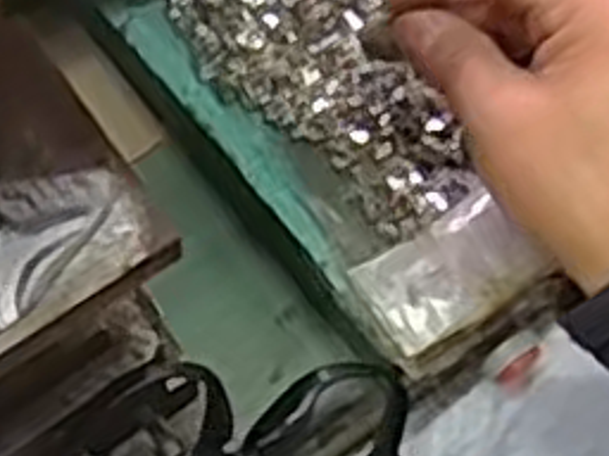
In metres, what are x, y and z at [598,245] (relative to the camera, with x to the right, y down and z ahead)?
(0.078, 0.004, 0.371)

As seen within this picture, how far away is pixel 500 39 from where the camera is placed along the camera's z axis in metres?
0.40

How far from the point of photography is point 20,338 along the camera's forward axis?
289 mm

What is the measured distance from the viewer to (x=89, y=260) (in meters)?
0.29

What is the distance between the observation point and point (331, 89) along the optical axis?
1.498ft

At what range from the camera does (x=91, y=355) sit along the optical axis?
1.119 feet

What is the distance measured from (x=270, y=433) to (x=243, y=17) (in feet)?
0.48

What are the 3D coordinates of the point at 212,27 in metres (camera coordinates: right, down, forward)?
(-0.031, -0.068, 0.454)

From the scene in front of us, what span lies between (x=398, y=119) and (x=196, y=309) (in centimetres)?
9.3

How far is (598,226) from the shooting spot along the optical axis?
14.55 inches

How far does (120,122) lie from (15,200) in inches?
6.98

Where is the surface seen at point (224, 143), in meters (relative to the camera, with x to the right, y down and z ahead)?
(-0.026, -0.027, 0.434)

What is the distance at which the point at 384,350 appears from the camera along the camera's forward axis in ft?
1.34

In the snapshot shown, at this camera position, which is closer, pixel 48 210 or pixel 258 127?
pixel 48 210

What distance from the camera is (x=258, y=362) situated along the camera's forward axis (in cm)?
43.9

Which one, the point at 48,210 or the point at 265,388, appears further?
the point at 265,388

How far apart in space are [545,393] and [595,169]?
0.14 metres

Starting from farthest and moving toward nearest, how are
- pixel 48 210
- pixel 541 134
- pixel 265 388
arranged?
pixel 265 388 → pixel 541 134 → pixel 48 210

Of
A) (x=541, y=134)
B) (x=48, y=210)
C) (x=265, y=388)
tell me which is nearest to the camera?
(x=48, y=210)

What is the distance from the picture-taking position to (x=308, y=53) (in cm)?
46.0

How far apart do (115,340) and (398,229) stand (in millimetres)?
119

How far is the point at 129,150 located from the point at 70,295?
175 mm
